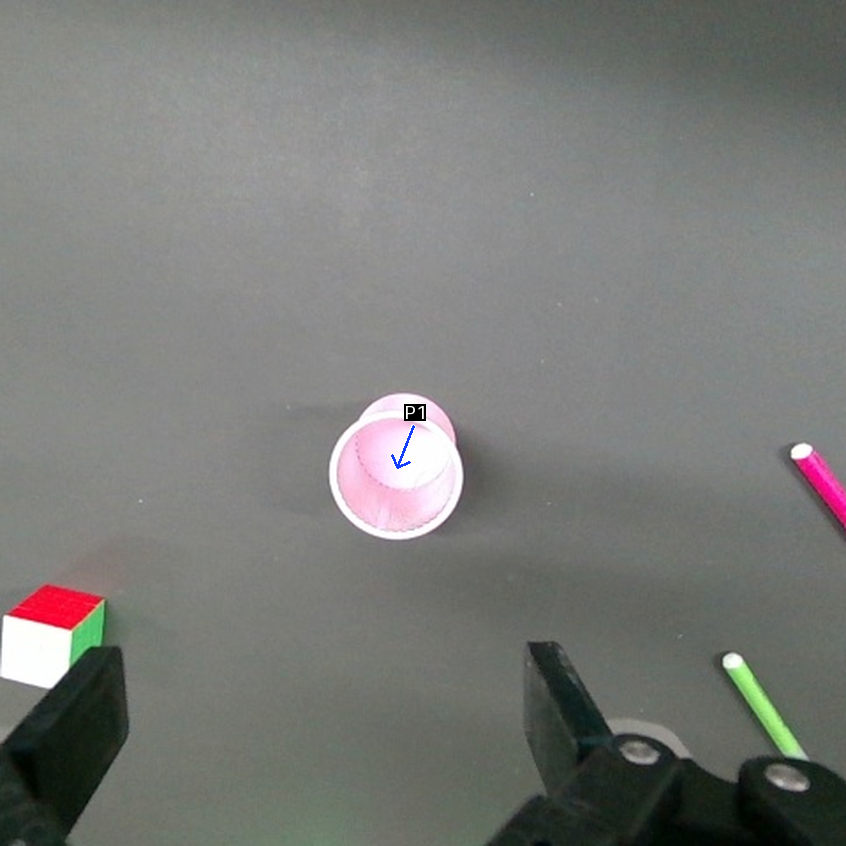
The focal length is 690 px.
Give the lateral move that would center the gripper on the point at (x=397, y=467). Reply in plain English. 1.2 in right, approximately.
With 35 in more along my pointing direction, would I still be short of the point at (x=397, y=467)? no
